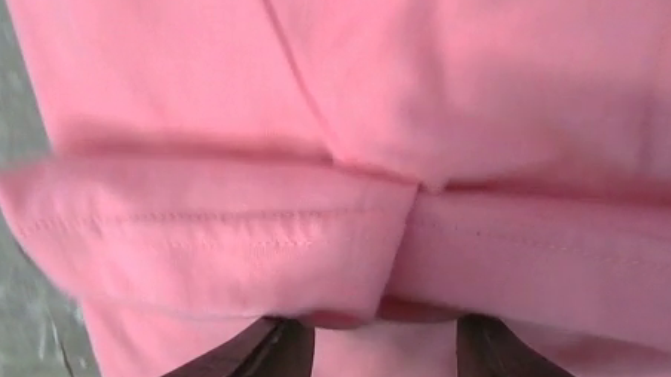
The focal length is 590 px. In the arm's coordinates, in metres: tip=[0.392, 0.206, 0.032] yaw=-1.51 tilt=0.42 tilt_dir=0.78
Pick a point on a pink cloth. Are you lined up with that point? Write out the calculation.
Pink cloth: at (561, 109)
Where the gripper would land: (382, 305)
Gap right in the image ≈ 0.036 m
Gap up in the image ≈ 0.055 m
Image right, in the arm's axes = (cos(yaw), sin(yaw)) = (cos(-1.51), sin(-1.51)) = (0.061, -0.998)
Image up, in the arm's axes = (-sin(yaw), cos(yaw)) = (0.998, 0.061)
Move = gap right × image right + gap up × image up = 0.036 × (0.061, -0.998) + 0.055 × (0.998, 0.061) = (0.057, -0.033) m
Target = tip + move = (0.392, 0.206) + (0.057, -0.033) = (0.449, 0.173) m
Length of the move = √(0.057² + (-0.033)²) = 0.066 m
Lined up (within 0.02 m)? 0.066 ≥ 0.02, so no
